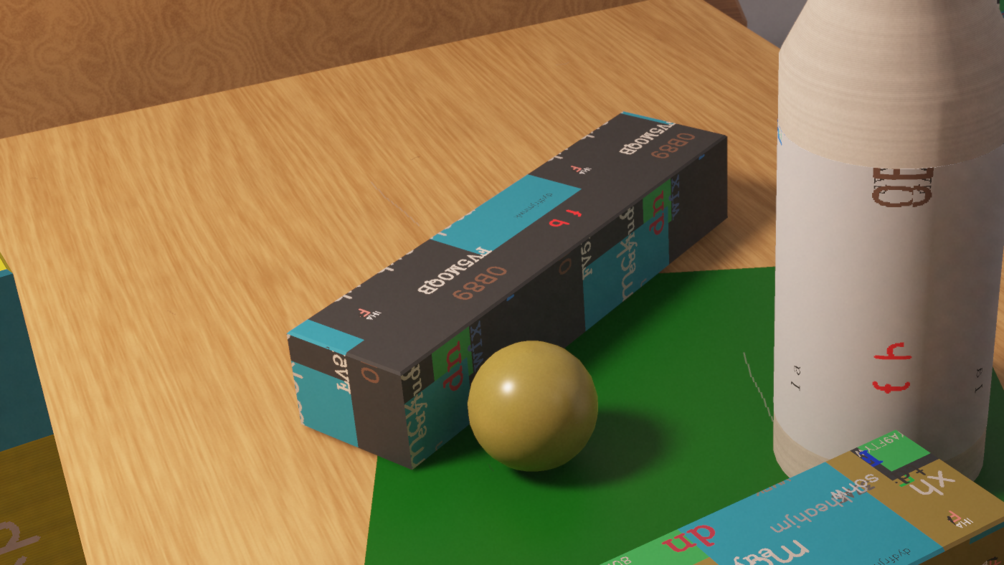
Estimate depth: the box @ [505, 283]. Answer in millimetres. It's roughly 532 mm from the lens.
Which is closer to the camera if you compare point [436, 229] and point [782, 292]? It's point [782, 292].
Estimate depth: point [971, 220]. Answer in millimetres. Point [971, 220] sits about 431 mm away.
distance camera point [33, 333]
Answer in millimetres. It's 601 mm away.
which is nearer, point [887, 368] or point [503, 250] I'd say point [887, 368].
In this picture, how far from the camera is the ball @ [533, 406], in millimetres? About 479 mm.
